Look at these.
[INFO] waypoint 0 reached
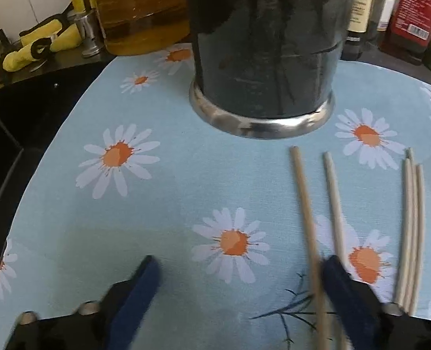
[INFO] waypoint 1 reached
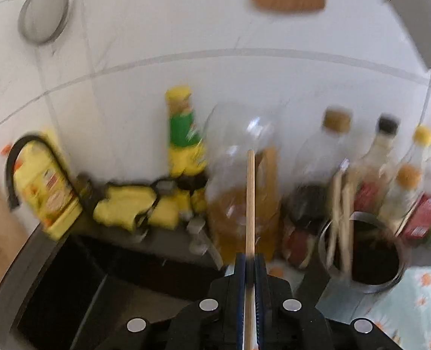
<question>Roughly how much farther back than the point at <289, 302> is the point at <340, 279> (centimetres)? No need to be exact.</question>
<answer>10</answer>
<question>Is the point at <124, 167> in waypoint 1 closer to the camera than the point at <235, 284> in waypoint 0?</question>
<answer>No.</answer>
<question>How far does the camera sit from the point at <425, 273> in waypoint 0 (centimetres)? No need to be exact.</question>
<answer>10</answer>
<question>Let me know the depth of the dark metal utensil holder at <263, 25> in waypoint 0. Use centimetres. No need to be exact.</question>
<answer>10</answer>
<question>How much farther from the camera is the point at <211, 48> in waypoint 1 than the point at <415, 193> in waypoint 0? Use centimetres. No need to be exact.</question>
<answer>19</answer>
